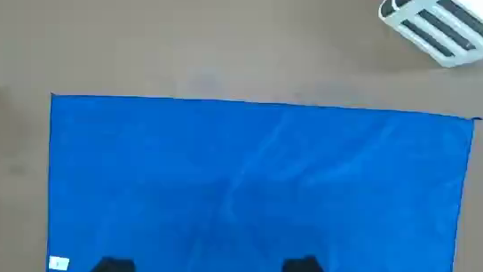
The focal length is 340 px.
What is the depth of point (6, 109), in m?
0.593
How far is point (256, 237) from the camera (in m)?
0.613
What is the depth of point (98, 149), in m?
0.598
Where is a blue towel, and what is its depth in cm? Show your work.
Pixel: (207, 191)
Edges: (49, 189), (459, 207)
Span in the image = √((459 − 49)² + (207 − 189)²) = 410 px
Physical span ≈ 73.6 cm
Depth = focal length × physical span / span in the image = 340 × 73.6 / 410 = 61.0 cm
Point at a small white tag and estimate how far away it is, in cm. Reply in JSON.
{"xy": [59, 263], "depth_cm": 61.3}
